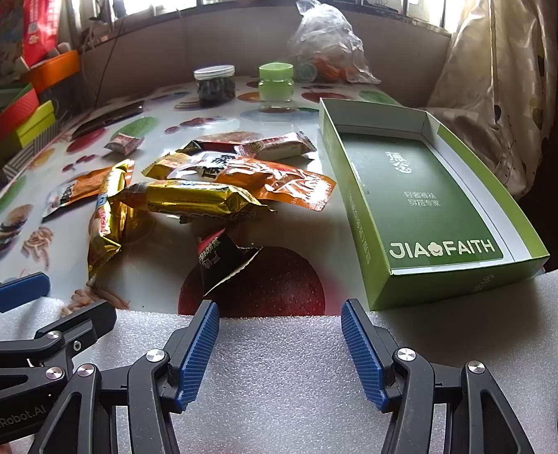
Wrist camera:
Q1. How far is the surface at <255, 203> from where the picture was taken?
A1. About 14.0 centimeters

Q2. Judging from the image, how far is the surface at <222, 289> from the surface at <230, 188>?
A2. About 5.8 centimeters

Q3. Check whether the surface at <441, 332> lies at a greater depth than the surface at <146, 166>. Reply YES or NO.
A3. NO

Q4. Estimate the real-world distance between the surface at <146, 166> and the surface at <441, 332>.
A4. About 29.4 centimeters

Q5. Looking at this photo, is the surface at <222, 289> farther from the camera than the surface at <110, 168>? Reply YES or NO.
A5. NO

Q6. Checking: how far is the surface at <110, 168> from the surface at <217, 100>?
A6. About 22.6 centimeters

